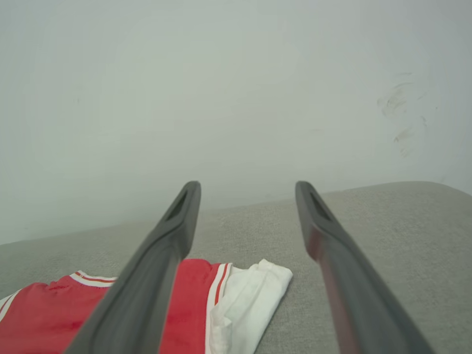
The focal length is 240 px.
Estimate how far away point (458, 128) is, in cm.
57.5
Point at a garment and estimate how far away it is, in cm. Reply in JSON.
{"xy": [227, 296], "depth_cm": 25.6}
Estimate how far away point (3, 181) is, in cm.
66.6
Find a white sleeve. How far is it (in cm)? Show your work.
Pixel: (242, 312)
Edge pixels: (221, 297), (269, 320)
Size in the image = √((269 − 221)² + (320 − 297)²) = 53 px
Physical size ≈ 5.6 cm
Distance = focal length × physical size ÷ size in the image = 240 × 5.6 ÷ 53 = 25.4 cm
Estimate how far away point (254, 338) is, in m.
0.22
